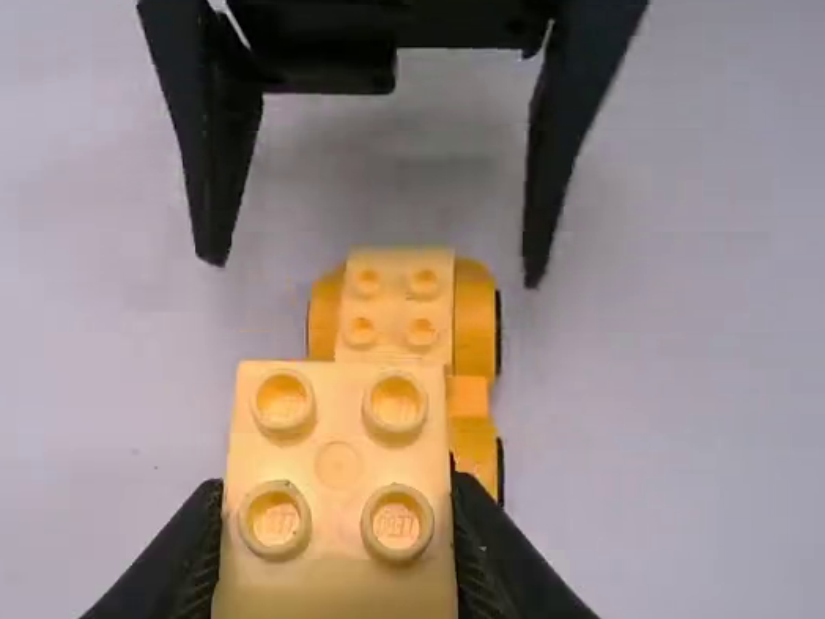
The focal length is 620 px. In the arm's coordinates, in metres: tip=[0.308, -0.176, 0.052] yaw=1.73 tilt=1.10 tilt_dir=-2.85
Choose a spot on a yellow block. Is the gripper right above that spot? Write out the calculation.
Yellow block: pixel (337, 536)
Where the gripper would land: (337, 511)
Error right in the picture ≈ 0.002 m
Error up in the picture ≈ -0.006 m
Picture right, in the arm's axes = (cos(yaw), sin(yaw)) = (cos(1.73), sin(1.73)) = (-0.159, 0.987)
Picture up, in the arm's axes = (-sin(yaw), cos(yaw)) = (-0.987, -0.159)
Move = error right × picture right + error up × picture up = 0.002 × (-0.159, 0.987) + (-0.006) × (-0.987, -0.159) = (0.006, 0.003) m
Goal = tip + move = (0.308, -0.176) + (0.006, 0.003) = (0.314, -0.173) m
Distance to move = √(0.006² + 0.003²) = 0.007 m
Lined up (within 0.02 m)? 0.007 < 0.02, so yes
